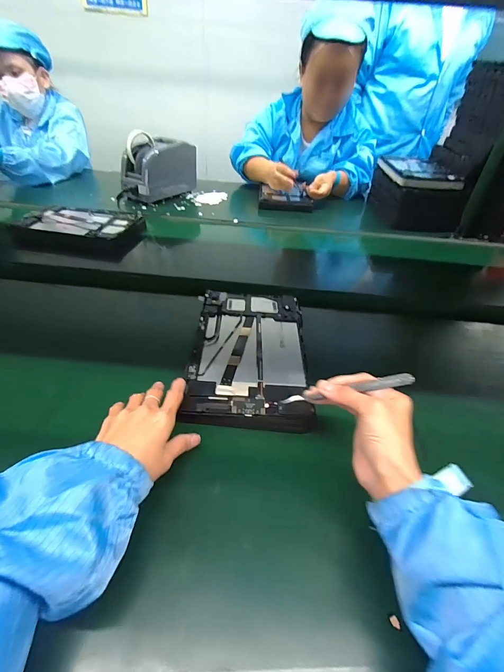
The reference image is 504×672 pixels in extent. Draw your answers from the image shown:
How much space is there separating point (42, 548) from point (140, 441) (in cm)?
9.0

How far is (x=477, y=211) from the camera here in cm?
78.7

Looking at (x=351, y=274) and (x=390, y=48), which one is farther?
(x=351, y=274)

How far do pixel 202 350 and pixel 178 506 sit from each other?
193 mm

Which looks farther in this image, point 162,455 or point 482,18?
point 482,18

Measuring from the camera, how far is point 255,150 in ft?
3.415

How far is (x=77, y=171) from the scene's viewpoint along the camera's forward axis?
1.082m

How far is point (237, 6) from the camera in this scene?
1.634 meters

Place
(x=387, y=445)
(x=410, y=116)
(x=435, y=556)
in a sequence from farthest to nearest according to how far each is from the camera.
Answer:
(x=410, y=116) → (x=387, y=445) → (x=435, y=556)

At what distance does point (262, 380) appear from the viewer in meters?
0.386

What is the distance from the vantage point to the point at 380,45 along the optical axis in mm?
1070

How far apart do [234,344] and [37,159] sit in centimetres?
95.9

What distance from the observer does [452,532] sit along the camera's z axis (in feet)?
0.648

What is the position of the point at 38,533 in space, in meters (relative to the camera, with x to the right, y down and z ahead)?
(-0.130, 0.120, 0.195)

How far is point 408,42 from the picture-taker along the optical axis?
103.7 cm

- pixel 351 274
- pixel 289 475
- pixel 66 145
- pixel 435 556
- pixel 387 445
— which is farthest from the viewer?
pixel 351 274

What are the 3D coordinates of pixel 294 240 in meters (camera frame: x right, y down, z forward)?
(0.172, -0.387, 1.298)

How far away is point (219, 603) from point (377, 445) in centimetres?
18.7

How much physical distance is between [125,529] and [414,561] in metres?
0.195

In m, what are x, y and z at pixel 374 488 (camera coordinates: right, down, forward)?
(0.095, 0.119, 0.249)

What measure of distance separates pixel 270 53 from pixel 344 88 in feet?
4.135

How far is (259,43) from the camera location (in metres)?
1.777
